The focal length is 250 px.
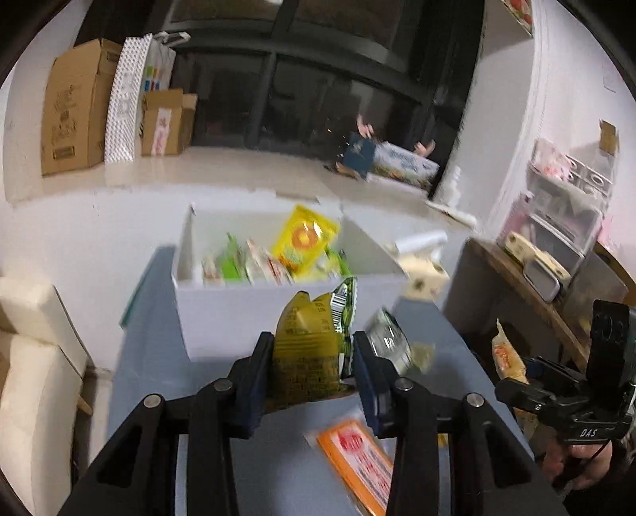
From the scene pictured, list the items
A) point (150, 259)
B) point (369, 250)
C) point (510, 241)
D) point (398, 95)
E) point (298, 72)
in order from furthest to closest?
1. point (398, 95)
2. point (298, 72)
3. point (510, 241)
4. point (150, 259)
5. point (369, 250)

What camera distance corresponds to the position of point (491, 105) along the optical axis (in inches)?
21.29

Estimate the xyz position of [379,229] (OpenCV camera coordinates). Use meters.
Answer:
(0.154, -0.106, 0.553)

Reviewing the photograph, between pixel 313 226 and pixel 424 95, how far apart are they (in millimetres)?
976

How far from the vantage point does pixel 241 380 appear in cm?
7.8

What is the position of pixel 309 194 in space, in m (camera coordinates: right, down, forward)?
(-0.009, -0.163, 0.483)

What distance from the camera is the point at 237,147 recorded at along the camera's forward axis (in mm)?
830

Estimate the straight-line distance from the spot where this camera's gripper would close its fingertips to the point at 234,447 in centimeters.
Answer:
16.9

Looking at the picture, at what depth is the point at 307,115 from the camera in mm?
828

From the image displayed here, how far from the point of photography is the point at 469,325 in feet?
3.474

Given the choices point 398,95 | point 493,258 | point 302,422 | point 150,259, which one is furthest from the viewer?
point 398,95

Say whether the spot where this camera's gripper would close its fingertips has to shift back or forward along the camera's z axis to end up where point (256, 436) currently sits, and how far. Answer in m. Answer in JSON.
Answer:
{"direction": "forward", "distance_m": 0.076}

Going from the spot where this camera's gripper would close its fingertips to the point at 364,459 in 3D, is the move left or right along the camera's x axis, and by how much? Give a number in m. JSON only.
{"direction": "right", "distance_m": 0.052}

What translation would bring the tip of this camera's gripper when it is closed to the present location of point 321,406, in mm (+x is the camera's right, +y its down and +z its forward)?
(10, 119, 124)

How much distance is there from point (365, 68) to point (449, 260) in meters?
0.817

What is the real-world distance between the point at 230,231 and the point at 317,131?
0.723 meters

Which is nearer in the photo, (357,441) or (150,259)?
(357,441)

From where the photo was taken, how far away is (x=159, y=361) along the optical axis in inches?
9.40

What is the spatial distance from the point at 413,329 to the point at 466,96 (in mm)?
1004

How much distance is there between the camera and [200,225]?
1.191ft

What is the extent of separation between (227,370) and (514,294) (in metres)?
1.366

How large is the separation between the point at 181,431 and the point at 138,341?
26.5 centimetres

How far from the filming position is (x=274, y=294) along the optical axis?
9.39 inches

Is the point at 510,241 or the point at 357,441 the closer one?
the point at 357,441

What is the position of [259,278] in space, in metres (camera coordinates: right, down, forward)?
(-0.077, 0.005, 0.342)

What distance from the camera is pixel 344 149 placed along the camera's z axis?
3.104 ft

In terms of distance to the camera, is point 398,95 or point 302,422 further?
point 398,95
